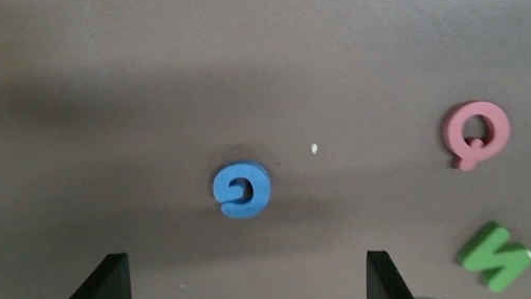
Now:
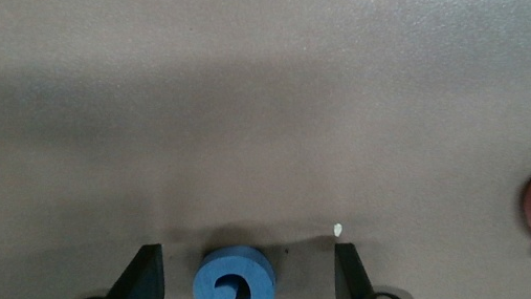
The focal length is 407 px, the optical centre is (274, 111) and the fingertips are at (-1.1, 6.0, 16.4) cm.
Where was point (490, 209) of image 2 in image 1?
[419, 134]
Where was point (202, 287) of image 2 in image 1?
[219, 187]
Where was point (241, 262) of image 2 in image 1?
[246, 169]
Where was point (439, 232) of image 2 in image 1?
[385, 151]
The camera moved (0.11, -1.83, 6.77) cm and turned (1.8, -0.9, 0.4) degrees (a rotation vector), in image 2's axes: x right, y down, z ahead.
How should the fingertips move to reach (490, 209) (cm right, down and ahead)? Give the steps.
Same point in image 1: (419, 134)
Lens distortion: small
Corrected for the turn = (419, 134) rotated by (-1.8, 0.9, -0.4) degrees = (427, 146)
Disparity in x = 427 − 490 = -63 px
Pixels from centre = 427 − 274 = 153 px
Depth = (focal length × move right − pixels from centre × move ahead) / disparity = (407 × 0.11 − 153 × 6.77) / (-63) = (44.77 − 1035.81) / (-63) = -991.04 / (-63) = 15.7 cm
Right of the camera = (x − centre x) × depth / focal length = (490 − 274) × 15.7 / 407 = 8.3 cm
Down from the camera = (y − centre y) × depth / focal length = (209 − 111) × 15.7 / 407 = 3.8 cm
From the fingertips = (right, down, depth) − fingertips = (8.3, 3.8, 15.7) − (-1.1, 6.0, 16.4) = (9.4, -2.2, -0.7) cm
Would closing now pinch that exact spot? no
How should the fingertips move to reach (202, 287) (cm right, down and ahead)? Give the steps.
Same point in image 1: (219, 187)
Lens distortion: small
Corrected for the turn = (219, 187) rotated by (-1.8, 0.9, -0.4) degrees = (226, 201)
Disparity in y = 201 − 287 = -86 px
Pixels from centre = 201 − 111 = 90 px
Depth = (focal length × move down − pixels from centre × move ahead) / disparity = (407 × (-1.83) − 90 × 6.77) / (-86) = (-744.81 − 609.3) / (-86) = -1354.11 / (-86) = 15.7 cm
Right of the camera = (x − centre x) × depth / focal length = (202 − 274) × 15.7 / 407 = -2.8 cm
Down from the camera = (y − centre y) × depth / focal length = (287 − 111) × 15.7 / 407 = 6.8 cm
From the fingertips = (right, down, depth) − fingertips = (-2.8, 6.8, 15.7) − (-1.1, 6.0, 16.4) = (-1.7, 0.8, -0.7) cm
Would closing now pinch that exact spot? yes
